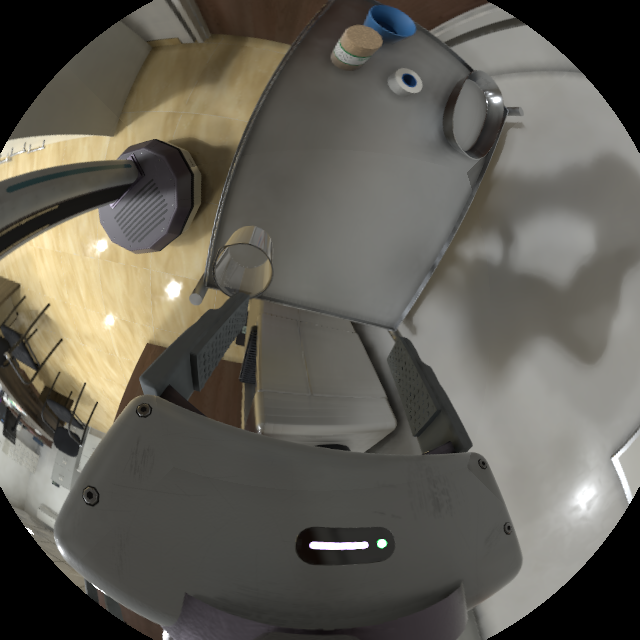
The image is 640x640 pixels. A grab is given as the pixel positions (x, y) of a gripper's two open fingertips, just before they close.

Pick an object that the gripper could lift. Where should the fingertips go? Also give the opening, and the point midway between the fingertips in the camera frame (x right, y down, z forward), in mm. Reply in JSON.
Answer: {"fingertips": [[387, 67], [415, 99]], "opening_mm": 67, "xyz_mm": [121, -350, 165]}

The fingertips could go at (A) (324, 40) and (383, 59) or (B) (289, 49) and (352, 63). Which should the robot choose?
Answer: A

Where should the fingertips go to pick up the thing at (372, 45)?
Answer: [[332, 36], [378, 59]]

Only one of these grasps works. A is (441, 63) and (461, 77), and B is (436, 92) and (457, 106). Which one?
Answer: B

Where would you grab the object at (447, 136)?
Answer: [[433, 99], [456, 110]]

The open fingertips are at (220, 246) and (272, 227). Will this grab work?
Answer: No

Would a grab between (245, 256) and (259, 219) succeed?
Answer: Yes

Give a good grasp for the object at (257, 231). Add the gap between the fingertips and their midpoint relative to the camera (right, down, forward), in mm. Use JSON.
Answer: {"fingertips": [[249, 256], [258, 220]], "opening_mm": 46, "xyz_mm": [-78, -95, 236]}

